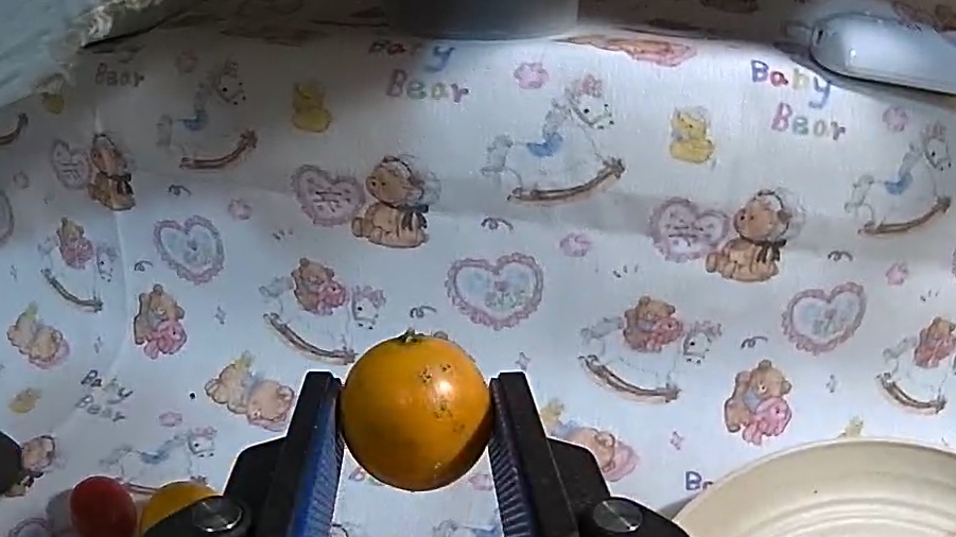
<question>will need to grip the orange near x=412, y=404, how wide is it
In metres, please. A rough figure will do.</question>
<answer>0.03 m</answer>
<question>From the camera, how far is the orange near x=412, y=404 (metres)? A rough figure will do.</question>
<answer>0.11 m</answer>
